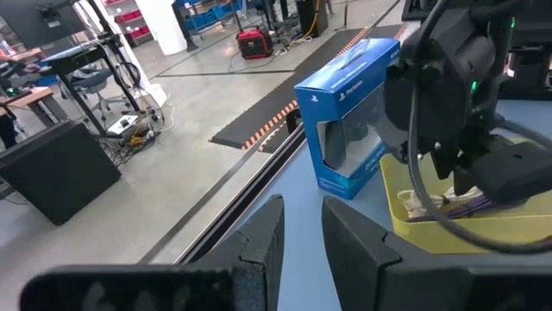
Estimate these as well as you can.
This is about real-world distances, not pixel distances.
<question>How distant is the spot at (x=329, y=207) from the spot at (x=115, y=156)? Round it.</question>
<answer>about 353cm</answer>
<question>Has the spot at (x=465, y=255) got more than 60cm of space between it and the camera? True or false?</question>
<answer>false</answer>
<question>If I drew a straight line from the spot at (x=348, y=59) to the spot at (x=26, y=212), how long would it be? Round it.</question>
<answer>about 347cm</answer>
